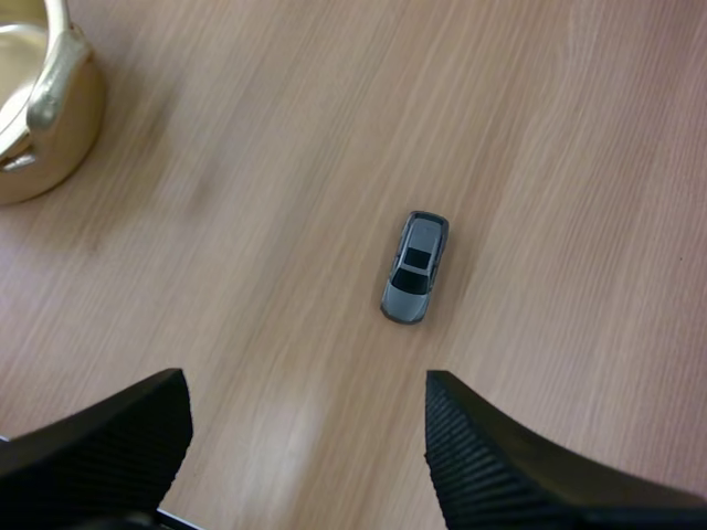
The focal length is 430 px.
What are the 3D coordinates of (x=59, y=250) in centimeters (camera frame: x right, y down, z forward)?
(-18.8, -1.2, 26.8)

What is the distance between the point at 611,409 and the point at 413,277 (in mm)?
142

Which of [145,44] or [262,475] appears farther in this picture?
[145,44]

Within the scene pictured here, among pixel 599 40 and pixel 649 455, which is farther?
pixel 599 40

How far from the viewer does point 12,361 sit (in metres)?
0.258

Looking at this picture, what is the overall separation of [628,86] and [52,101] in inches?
13.20

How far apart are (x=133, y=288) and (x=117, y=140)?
10.0cm

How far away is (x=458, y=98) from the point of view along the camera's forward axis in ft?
0.925

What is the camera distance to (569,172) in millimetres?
274

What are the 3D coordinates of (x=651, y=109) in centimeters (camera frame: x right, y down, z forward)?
(19.5, -10.6, 28.0)

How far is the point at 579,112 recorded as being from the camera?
0.919ft

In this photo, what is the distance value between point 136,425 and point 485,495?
0.071 metres

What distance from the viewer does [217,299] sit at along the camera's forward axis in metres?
0.263

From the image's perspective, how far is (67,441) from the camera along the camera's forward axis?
71 millimetres

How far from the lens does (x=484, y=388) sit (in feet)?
0.833

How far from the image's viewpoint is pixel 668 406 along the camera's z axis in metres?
0.252

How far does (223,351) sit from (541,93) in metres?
0.264

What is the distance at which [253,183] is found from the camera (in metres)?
0.274

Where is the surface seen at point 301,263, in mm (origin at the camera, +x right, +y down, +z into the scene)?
(-34, -4, 266)

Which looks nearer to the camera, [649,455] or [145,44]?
[649,455]

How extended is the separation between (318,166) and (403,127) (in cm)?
6.1
